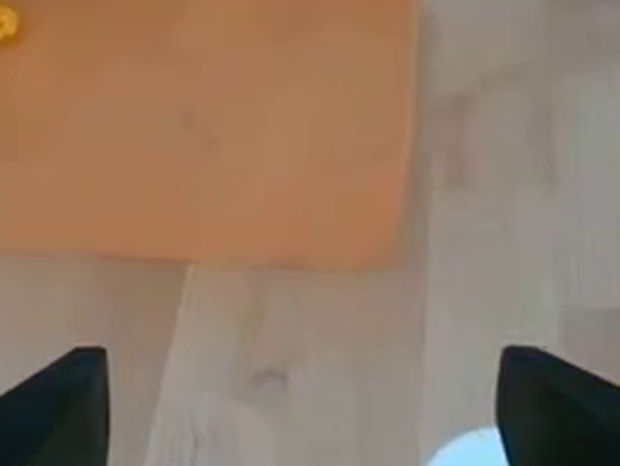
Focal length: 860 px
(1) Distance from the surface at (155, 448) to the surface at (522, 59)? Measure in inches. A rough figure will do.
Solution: 9
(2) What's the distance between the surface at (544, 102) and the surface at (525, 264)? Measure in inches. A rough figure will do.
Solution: 3
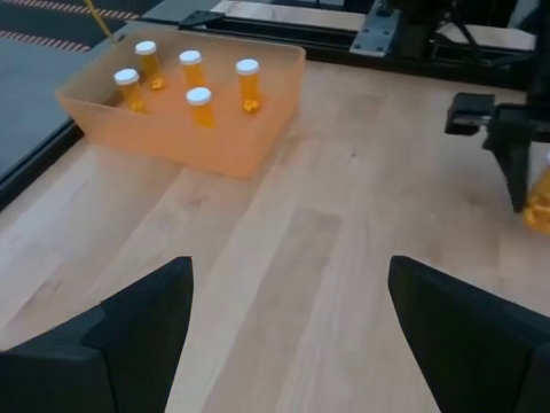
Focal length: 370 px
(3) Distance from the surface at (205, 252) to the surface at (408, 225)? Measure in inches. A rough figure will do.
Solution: 8
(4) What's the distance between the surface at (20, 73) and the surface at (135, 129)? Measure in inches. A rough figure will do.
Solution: 97
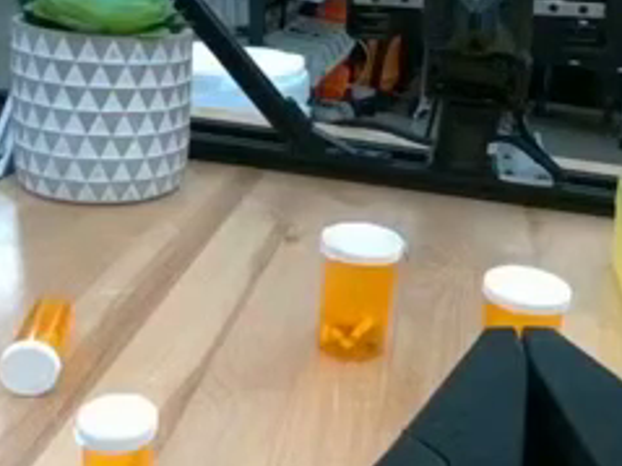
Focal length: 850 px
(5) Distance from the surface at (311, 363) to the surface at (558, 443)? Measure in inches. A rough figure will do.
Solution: 15
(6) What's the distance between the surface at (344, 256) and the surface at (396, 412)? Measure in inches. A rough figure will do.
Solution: 3
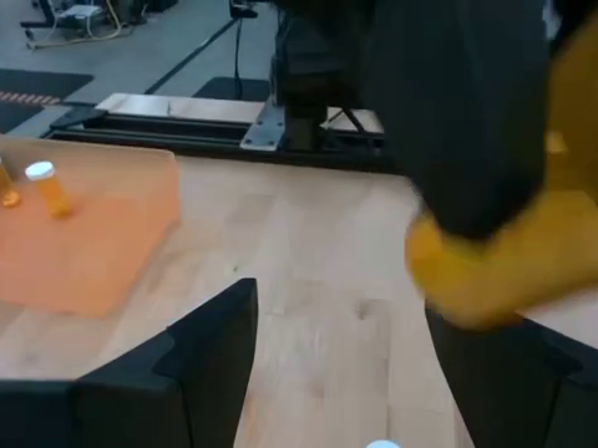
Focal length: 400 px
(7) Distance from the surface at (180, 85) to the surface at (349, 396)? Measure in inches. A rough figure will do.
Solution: 114
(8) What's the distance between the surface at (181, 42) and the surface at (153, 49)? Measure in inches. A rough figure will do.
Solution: 10
